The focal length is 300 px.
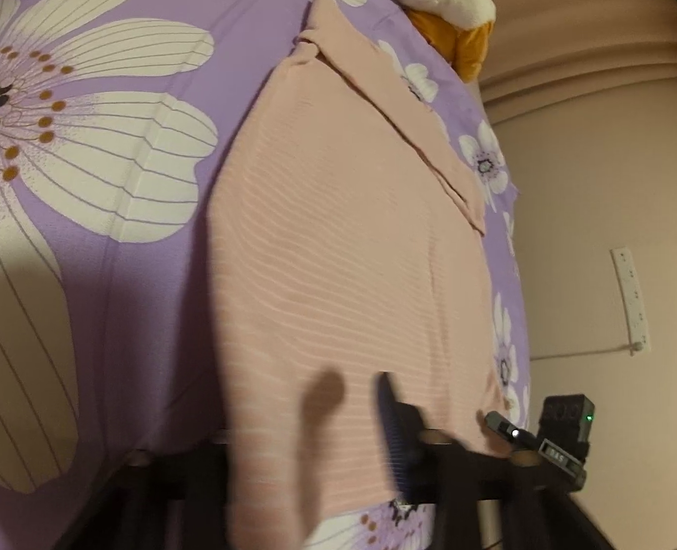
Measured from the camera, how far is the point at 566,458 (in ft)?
0.66

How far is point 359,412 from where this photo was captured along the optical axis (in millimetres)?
143

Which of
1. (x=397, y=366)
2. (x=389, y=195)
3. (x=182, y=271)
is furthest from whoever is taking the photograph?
(x=389, y=195)

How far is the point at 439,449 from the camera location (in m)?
0.07

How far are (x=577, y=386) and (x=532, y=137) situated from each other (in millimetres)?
1214

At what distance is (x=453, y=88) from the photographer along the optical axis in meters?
0.51

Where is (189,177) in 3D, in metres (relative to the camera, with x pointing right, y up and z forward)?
(-0.060, 0.040, 0.108)

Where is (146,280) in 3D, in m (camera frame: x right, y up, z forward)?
(-0.063, -0.001, 0.086)

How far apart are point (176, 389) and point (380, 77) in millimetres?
380

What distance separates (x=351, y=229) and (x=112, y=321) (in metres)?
0.14

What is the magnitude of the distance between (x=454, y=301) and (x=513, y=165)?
1.38 metres

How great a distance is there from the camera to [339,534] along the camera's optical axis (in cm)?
11.1

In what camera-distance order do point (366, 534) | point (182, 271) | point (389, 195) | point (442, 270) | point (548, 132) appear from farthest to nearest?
point (548, 132)
point (442, 270)
point (389, 195)
point (366, 534)
point (182, 271)

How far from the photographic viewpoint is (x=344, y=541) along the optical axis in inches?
4.37

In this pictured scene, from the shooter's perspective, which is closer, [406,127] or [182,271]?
[182,271]

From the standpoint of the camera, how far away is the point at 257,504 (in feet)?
0.21

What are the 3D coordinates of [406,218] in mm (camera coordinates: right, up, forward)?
(55, 47, 243)

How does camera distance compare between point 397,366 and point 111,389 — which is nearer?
point 111,389

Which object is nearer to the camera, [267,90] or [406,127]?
[267,90]

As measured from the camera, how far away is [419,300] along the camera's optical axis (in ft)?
0.74

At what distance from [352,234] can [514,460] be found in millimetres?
144

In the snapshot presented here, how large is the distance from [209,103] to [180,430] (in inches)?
5.62

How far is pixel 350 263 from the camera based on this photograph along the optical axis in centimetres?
17.0
